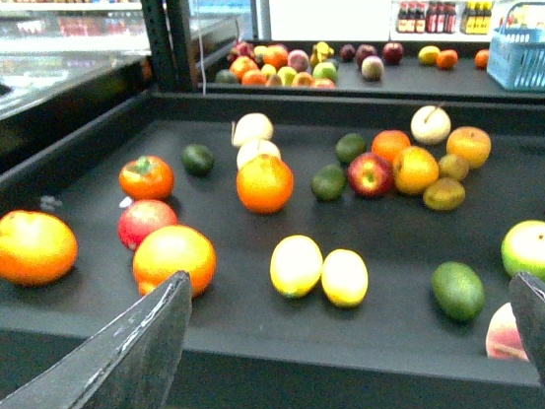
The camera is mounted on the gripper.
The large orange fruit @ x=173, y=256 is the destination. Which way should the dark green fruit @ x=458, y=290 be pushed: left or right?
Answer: left
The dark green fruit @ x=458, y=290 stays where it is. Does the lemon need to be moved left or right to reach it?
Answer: right
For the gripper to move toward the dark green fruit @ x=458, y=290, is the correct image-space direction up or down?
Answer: down
